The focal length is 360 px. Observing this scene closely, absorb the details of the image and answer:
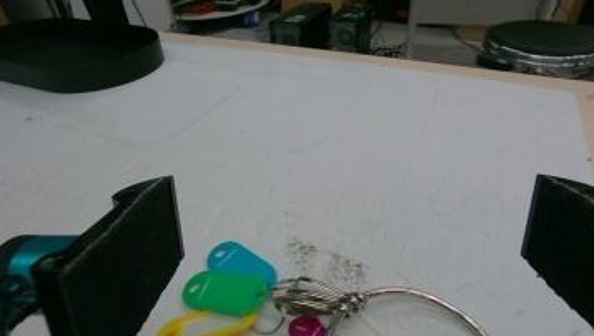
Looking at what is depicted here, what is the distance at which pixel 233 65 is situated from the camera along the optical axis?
0.457 metres

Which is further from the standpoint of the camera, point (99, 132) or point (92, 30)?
point (92, 30)

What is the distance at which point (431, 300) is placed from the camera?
17.8 cm

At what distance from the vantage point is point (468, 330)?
164mm

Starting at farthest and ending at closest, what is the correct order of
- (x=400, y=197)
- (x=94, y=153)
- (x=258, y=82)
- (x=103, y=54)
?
1. (x=103, y=54)
2. (x=258, y=82)
3. (x=94, y=153)
4. (x=400, y=197)

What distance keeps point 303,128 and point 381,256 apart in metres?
0.153

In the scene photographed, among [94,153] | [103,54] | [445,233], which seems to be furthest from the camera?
[103,54]

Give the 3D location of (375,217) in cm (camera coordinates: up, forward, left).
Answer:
(-3.1, 22.9, -5.0)

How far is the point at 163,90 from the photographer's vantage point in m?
0.410

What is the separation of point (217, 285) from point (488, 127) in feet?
0.836

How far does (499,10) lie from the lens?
1.406 meters

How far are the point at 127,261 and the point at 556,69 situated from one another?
1.135m

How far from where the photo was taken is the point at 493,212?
0.223m

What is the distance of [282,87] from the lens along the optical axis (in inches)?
15.60

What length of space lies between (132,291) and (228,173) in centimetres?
20.7

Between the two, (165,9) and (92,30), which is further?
(165,9)

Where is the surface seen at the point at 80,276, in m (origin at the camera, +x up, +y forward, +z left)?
(-0.018, 0.059, 0.035)

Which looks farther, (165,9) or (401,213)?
(165,9)

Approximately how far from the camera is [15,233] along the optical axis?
9.53 inches

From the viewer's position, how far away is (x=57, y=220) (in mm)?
250

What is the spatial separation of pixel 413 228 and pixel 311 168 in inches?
3.56

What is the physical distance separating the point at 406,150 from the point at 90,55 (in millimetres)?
462

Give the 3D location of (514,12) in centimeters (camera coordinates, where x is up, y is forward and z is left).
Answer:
(62.2, 140.9, -87.2)
